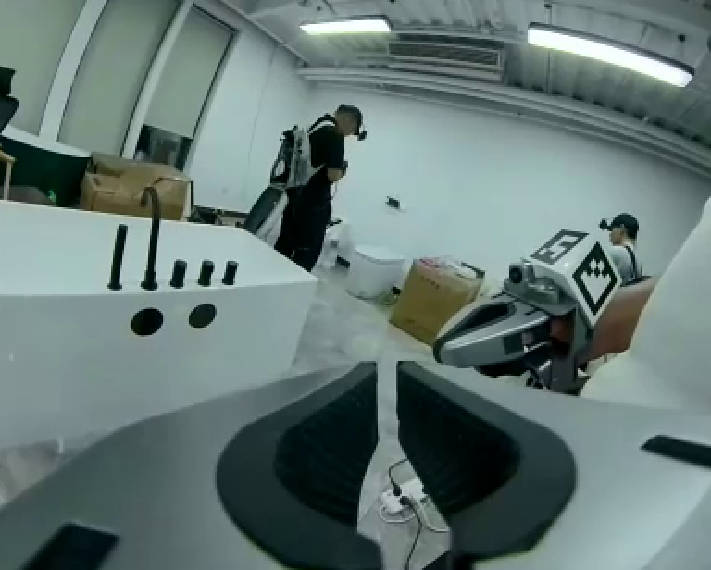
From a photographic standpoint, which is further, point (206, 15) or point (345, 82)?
point (345, 82)

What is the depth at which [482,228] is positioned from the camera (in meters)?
2.873

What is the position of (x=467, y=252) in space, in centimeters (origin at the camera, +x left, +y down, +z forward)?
(-126.6, -34.3, 299.9)

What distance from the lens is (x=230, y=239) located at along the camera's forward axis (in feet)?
4.858

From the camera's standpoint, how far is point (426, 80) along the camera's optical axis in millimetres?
2513

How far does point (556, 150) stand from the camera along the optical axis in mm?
2298

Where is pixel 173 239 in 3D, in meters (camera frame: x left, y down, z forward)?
(0.854, -0.182, 1.191)

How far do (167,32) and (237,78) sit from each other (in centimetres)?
112.4

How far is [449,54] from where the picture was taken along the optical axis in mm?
2048

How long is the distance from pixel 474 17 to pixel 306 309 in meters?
2.700

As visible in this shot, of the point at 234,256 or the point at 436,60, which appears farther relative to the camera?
the point at 436,60

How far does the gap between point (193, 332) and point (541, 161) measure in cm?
328.5

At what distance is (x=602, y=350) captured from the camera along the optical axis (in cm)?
24.6

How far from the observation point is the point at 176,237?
4.035ft

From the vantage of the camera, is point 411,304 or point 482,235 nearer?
point 411,304

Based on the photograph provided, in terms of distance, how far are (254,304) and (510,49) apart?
2.975m

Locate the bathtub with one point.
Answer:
(112, 317)

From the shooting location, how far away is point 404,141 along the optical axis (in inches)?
126.42
